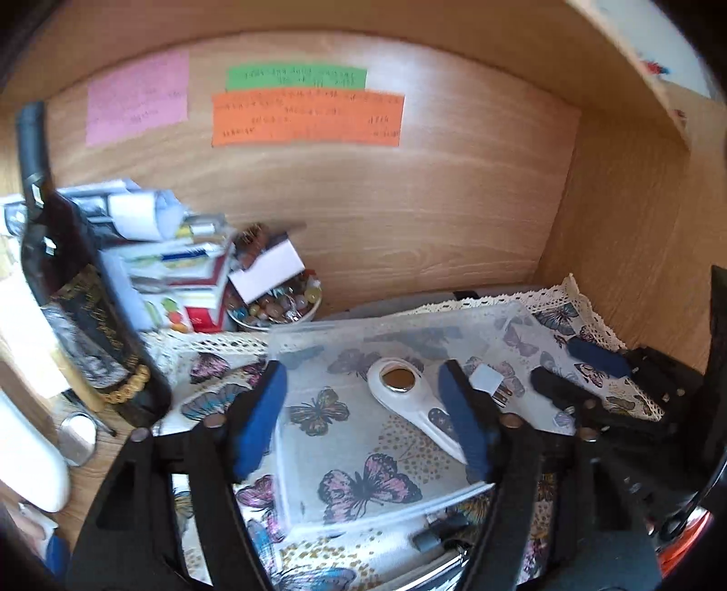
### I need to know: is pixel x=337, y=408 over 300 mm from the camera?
no

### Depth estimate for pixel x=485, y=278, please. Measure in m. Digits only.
0.446

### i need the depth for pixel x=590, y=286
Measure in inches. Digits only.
13.4

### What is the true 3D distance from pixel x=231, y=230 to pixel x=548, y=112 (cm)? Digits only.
45.7

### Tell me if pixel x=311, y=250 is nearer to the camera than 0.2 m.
no

